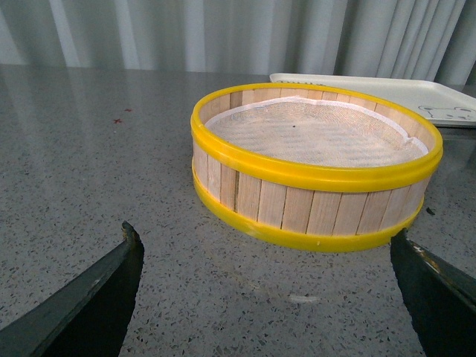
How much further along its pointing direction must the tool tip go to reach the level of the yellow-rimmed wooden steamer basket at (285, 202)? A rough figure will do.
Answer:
It's 0.09 meters.
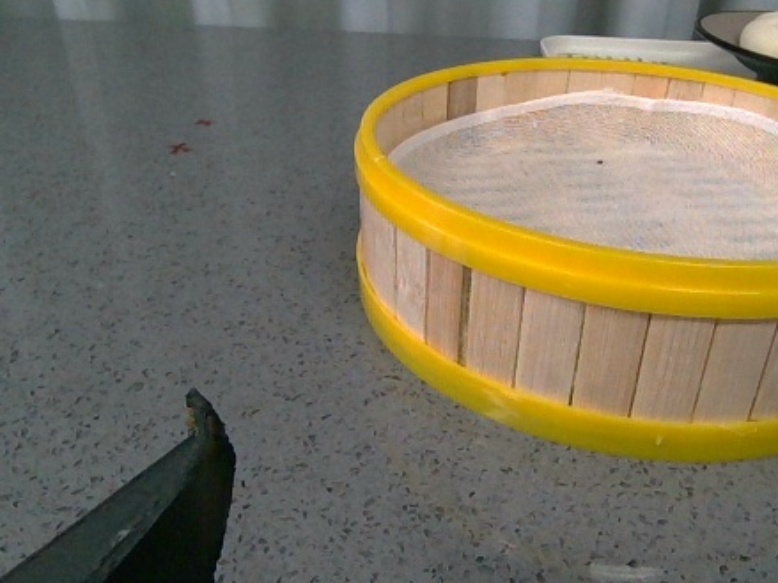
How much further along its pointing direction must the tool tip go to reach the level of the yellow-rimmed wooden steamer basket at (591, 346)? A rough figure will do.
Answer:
It's 0.09 meters.
